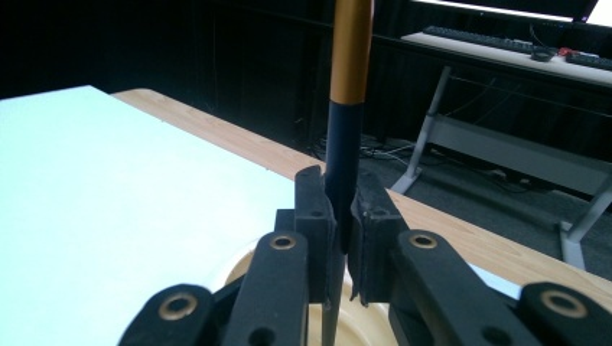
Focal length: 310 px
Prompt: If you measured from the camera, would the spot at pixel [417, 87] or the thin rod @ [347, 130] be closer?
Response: the thin rod @ [347, 130]

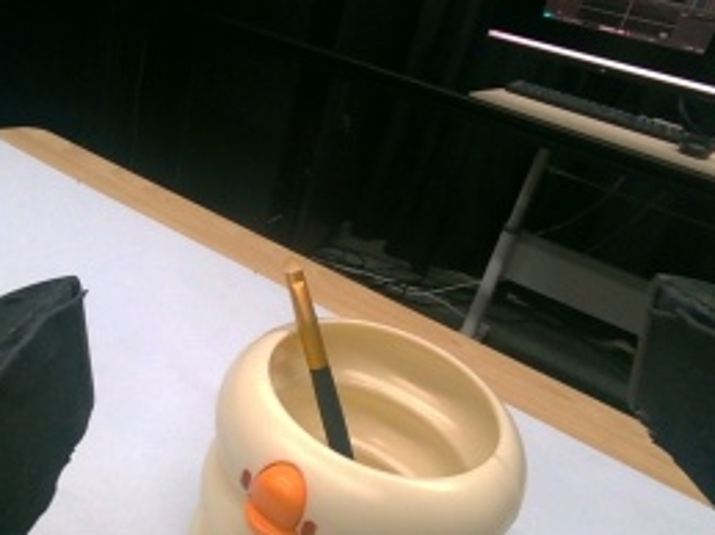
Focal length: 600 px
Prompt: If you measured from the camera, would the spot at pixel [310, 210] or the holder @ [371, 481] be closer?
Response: the holder @ [371, 481]

